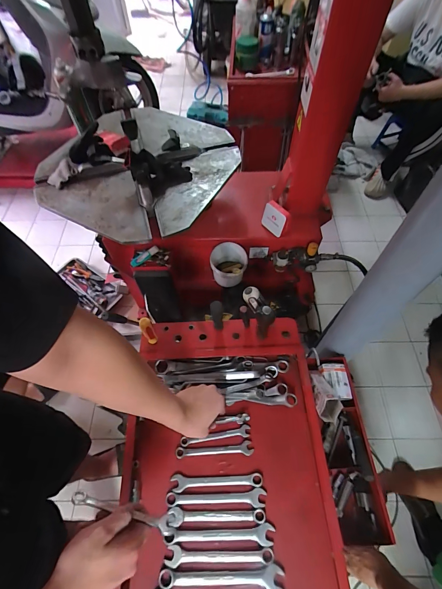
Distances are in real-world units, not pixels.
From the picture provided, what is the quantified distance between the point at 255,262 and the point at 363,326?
0.615 meters

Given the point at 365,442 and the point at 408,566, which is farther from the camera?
the point at 408,566

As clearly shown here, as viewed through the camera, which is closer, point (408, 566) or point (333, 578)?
point (333, 578)

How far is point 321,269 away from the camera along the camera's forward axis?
1.597 meters

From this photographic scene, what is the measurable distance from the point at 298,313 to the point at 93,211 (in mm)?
768

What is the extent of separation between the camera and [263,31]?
1.232 m

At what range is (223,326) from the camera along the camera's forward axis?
65.3 centimetres

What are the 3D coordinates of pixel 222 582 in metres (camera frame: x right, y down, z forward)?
(0.002, 0.462, 0.475)

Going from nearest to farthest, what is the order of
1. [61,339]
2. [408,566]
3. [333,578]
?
[61,339] < [333,578] < [408,566]

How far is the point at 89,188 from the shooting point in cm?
93.2

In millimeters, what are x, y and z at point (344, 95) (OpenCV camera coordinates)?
(310, -500, 743)

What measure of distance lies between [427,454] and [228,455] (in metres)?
0.988

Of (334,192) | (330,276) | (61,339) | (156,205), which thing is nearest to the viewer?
(61,339)

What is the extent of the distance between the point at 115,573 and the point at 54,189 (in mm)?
955

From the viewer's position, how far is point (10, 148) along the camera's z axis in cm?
200.5

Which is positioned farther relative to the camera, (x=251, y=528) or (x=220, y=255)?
(x=220, y=255)

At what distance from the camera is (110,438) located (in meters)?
1.197

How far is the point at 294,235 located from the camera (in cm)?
104.3

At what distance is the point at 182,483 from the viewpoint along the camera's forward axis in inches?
21.32

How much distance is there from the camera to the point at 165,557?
488 millimetres

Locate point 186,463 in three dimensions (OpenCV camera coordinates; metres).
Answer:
(-0.065, 0.318, 0.558)

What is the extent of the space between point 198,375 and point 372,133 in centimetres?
249.1

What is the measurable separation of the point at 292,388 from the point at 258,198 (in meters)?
0.760
